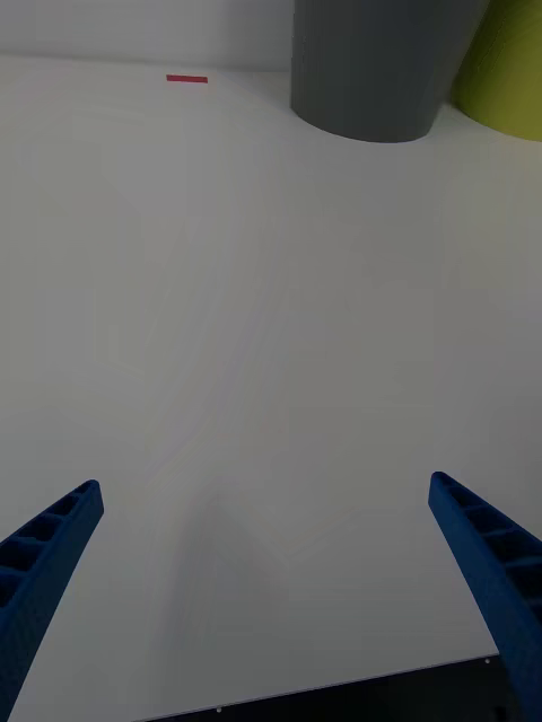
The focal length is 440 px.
the point at [27, 36] depth (centimeters): 48.3
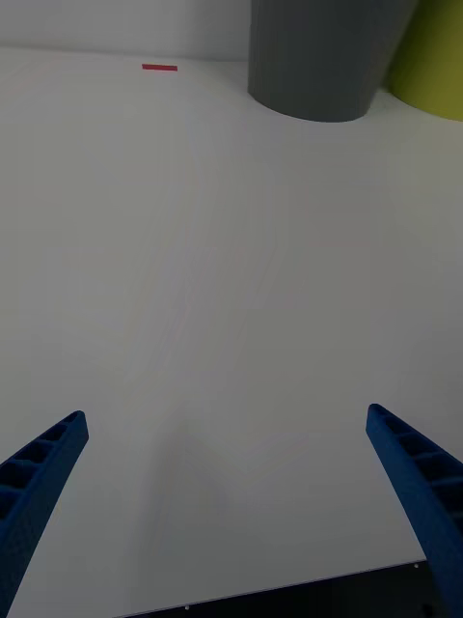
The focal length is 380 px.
the point at [161, 418] depth (centimeters): 19.4
